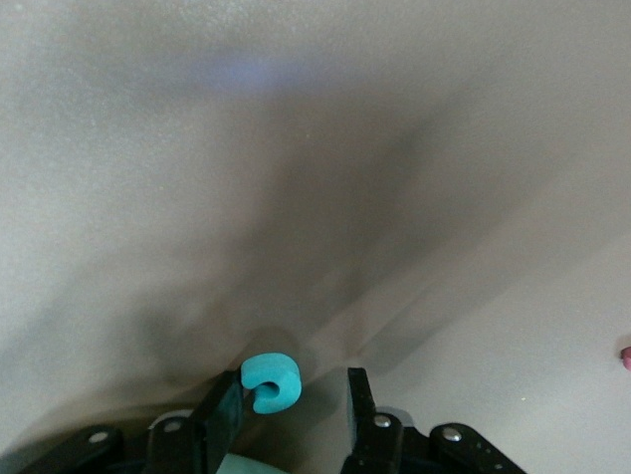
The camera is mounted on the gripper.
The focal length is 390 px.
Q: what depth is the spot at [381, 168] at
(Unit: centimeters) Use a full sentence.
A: The spot at [381, 168] appears at a camera distance of 12.5 cm.
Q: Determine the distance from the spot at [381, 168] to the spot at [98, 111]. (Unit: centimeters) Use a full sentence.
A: The vector from the spot at [381, 168] to the spot at [98, 111] has a length of 8.5 cm.
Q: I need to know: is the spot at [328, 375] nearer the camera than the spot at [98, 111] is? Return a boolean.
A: false
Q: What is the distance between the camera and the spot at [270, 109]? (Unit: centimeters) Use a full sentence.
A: The spot at [270, 109] is at a depth of 11.3 cm.
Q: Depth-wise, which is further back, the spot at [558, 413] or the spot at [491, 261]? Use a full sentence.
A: Depth comparison of the spot at [558, 413] and the spot at [491, 261]: the farther is the spot at [558, 413].
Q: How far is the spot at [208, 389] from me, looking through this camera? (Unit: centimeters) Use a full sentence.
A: From the lens, the spot at [208, 389] is about 15.3 cm away.
